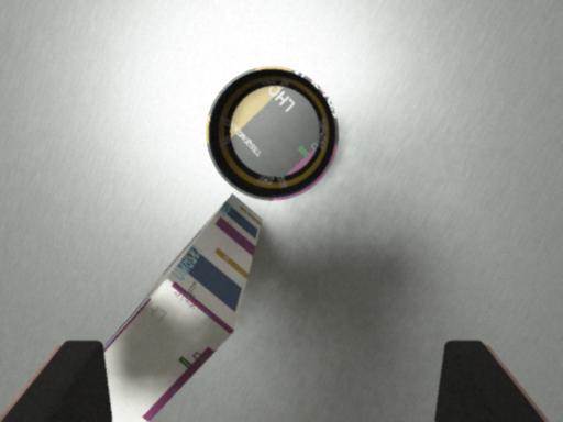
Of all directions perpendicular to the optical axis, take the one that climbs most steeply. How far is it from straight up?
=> about 78°
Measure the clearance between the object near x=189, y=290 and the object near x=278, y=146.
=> about 16 millimetres
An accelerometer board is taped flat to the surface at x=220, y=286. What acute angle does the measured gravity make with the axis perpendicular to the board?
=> about 90°
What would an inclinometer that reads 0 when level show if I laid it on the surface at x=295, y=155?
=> about 0°
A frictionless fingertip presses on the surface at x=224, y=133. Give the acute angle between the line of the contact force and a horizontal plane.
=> about 8°
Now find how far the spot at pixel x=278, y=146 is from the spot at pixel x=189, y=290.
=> about 179 millimetres
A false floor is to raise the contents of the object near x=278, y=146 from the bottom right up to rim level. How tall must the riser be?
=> about 60 millimetres
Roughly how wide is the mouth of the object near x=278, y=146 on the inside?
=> about 74 millimetres
